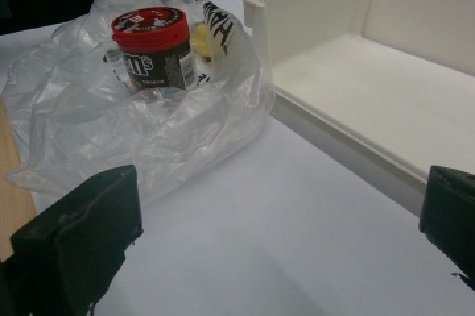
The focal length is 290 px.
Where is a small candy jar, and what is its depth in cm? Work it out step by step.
Location: (155, 49)
Opposite edges: (123, 54), (189, 45)
Size in pixels = √((189 - 123)² + (54 - 45)²) = 67 px
Real size ≈ 5.7 cm
Depth = focal length × real size / size in pixels = 290 × 5.7 / 67 = 24.7 cm
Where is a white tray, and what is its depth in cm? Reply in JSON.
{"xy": [399, 86], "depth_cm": 29.1}
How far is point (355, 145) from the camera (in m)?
0.202
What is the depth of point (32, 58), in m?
0.295
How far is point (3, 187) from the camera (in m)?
0.236
